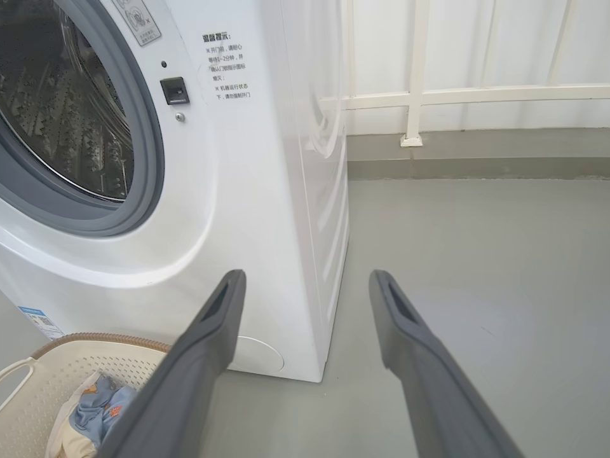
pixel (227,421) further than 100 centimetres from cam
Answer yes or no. No.
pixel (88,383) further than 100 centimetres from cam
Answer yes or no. No.
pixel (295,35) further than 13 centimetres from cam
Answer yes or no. Yes.
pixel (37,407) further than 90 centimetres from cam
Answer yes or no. No.
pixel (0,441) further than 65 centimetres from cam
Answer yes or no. No.
